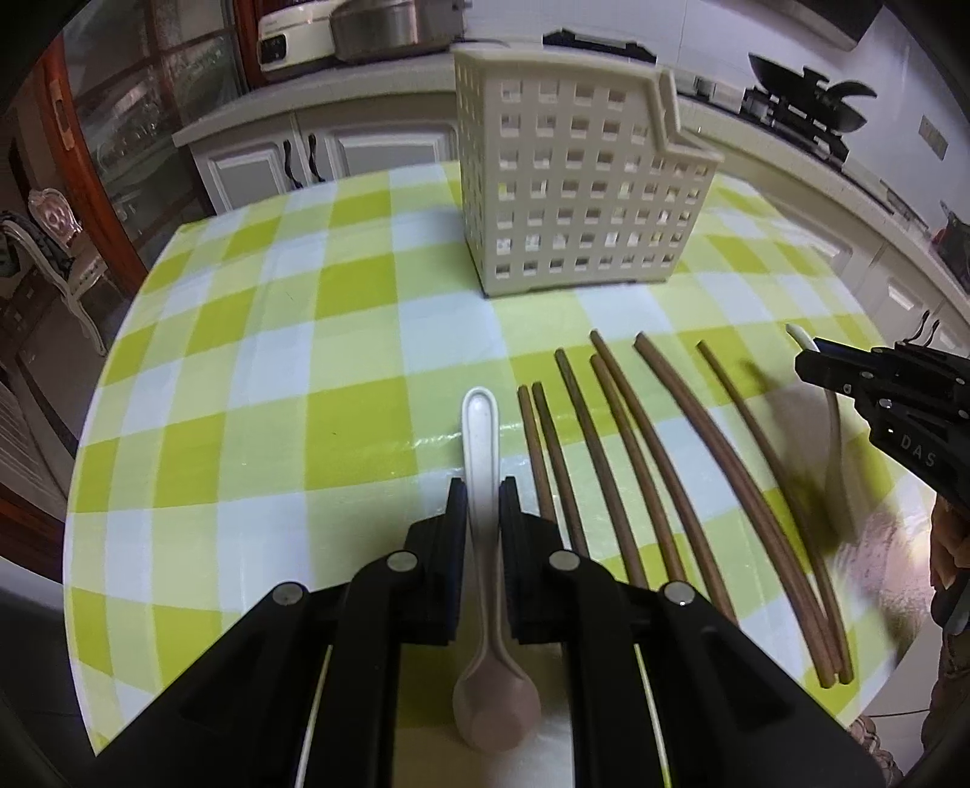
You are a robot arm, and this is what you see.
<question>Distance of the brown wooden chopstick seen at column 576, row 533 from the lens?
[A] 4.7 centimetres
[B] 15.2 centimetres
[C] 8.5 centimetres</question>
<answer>B</answer>
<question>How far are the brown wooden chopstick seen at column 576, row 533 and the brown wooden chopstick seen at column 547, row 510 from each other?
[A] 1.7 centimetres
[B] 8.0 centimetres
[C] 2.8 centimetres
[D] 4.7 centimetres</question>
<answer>A</answer>
